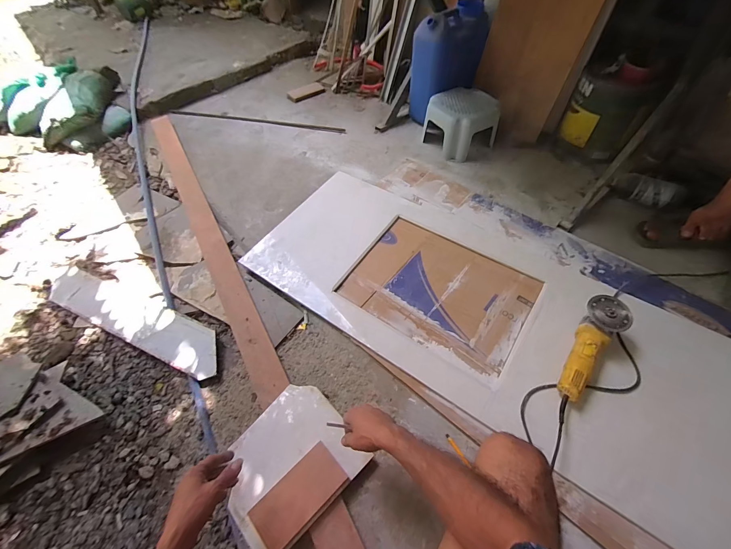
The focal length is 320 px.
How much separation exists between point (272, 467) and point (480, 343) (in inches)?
24.31

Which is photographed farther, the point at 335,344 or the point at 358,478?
the point at 335,344

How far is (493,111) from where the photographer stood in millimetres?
1326

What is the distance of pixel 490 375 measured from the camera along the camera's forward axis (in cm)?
85.1

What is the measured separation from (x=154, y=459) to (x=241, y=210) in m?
0.863

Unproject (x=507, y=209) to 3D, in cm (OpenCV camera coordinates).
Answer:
(52.9, -24.2, 119.0)

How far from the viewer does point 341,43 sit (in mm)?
1938

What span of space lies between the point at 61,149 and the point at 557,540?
92.87 inches

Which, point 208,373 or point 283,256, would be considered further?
point 283,256

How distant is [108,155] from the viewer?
1595 mm

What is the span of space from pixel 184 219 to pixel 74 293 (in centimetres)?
44.1

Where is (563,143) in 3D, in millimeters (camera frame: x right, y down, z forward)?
(844, -558, 1367)

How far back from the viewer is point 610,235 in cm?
108.4

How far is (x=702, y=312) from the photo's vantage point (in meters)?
0.916

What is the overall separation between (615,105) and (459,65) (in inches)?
23.97

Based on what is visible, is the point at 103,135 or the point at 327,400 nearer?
the point at 327,400

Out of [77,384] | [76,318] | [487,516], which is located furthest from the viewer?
[76,318]

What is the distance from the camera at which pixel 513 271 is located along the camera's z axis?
1.031m

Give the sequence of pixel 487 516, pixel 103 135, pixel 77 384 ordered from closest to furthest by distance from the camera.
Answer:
1. pixel 487 516
2. pixel 77 384
3. pixel 103 135

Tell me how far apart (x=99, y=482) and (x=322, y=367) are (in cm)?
60.0

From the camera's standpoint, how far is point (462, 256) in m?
1.082

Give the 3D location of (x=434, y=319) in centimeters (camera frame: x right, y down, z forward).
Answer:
(20.7, 13.5, 95.7)

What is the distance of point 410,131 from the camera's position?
1.523m
